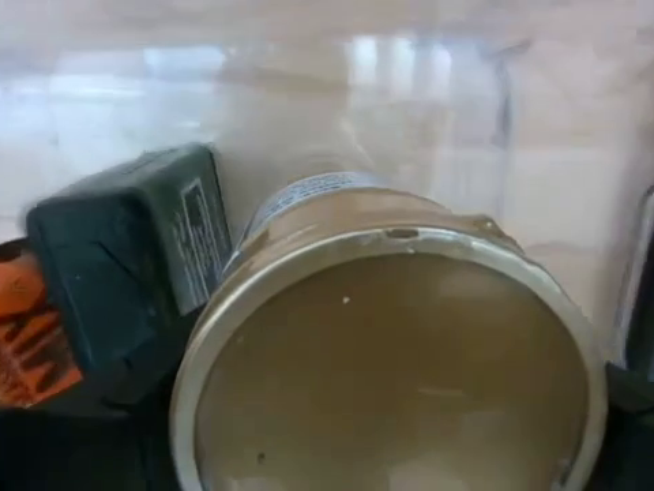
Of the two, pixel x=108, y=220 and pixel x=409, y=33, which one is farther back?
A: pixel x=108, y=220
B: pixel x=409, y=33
B: pixel x=409, y=33
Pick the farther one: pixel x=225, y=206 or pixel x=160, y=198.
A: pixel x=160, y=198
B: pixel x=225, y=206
B: pixel x=225, y=206
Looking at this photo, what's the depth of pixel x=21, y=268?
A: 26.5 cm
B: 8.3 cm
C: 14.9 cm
C: 14.9 cm
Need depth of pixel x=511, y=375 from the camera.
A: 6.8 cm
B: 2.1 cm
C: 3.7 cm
A: 6.8 cm
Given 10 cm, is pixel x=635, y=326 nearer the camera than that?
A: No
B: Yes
A: No
